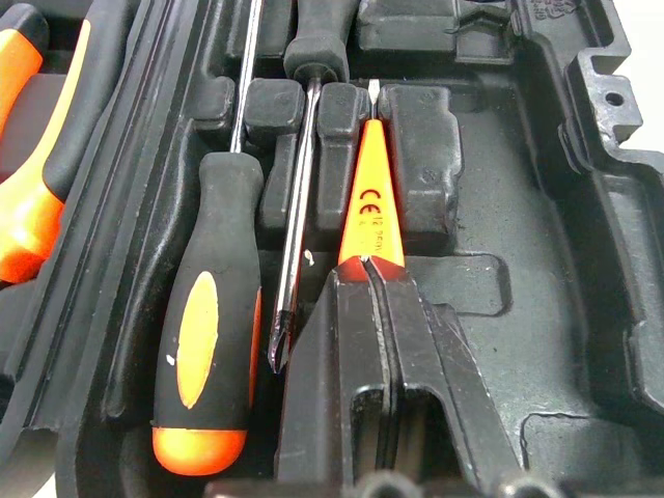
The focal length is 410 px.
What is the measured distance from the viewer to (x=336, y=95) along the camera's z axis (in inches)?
4.94

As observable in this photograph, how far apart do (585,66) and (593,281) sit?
0.07 m

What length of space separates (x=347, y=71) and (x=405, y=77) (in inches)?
1.06

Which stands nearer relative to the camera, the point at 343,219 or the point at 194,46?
the point at 343,219

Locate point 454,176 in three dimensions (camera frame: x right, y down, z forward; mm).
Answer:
(34, -20, 113)

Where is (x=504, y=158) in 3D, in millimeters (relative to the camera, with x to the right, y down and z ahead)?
(58, -31, 136)

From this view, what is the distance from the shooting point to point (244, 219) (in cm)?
11.1

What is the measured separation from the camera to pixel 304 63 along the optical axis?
0.13 m

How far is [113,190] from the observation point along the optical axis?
0.11 meters

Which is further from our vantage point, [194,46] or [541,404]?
[194,46]

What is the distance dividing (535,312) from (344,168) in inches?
2.67

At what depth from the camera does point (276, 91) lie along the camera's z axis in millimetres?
128

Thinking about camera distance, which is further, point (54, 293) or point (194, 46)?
point (194, 46)

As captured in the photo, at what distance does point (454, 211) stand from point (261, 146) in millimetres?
62

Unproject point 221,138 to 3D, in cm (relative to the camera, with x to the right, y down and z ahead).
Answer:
(-3.4, -3.5, 12.8)

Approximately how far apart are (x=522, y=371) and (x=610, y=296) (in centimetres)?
3.0

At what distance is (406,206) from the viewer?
0.368 feet

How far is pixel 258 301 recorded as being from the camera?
10.5 cm

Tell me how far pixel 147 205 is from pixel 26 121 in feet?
0.20

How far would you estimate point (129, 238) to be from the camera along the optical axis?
0.10m

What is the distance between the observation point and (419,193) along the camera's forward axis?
0.366 ft
